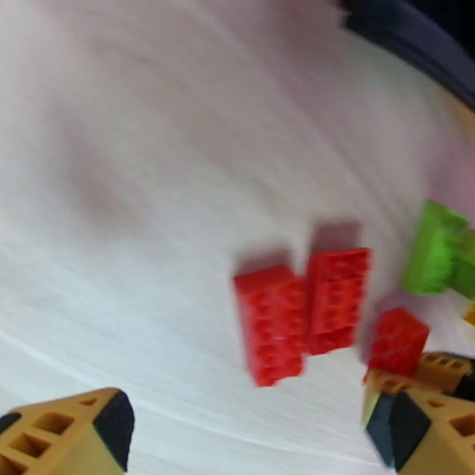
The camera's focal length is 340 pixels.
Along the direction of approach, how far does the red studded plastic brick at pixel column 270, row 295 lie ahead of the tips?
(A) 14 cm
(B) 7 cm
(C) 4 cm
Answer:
B
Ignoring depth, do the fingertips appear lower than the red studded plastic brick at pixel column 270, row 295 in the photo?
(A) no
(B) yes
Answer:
B
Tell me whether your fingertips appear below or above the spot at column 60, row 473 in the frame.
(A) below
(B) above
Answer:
B
